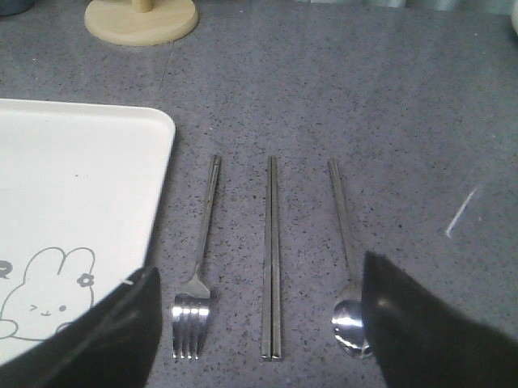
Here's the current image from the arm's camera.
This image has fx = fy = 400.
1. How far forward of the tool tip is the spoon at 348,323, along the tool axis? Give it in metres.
About 0.131 m
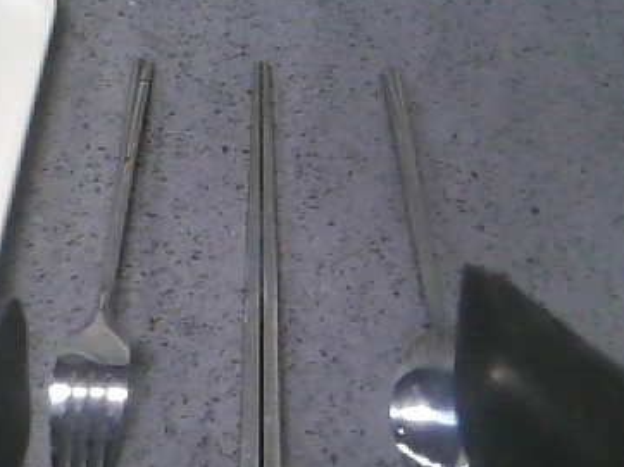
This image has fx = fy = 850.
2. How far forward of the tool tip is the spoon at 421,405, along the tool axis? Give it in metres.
About 0.135 m
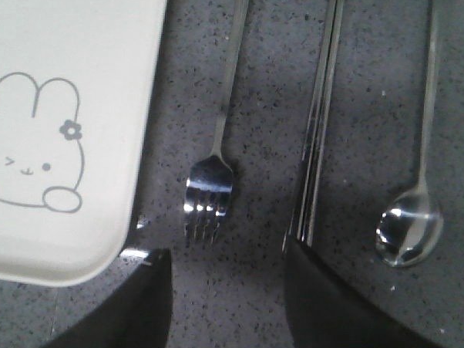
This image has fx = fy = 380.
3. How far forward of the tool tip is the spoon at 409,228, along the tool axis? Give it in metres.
About 0.098 m
